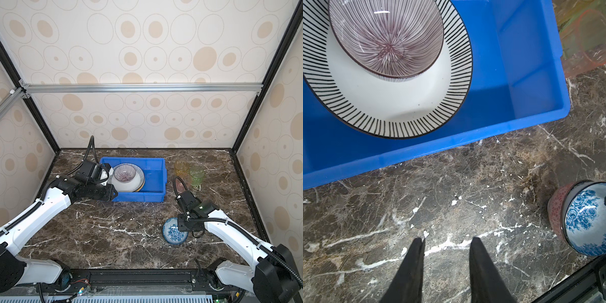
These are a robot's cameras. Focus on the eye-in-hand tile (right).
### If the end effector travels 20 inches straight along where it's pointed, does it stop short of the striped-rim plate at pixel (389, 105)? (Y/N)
N.

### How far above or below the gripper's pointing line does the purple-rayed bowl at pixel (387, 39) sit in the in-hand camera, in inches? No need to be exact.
Looks like 4 inches up.

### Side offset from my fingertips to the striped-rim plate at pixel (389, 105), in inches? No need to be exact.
Best guess: 3 inches to the left.

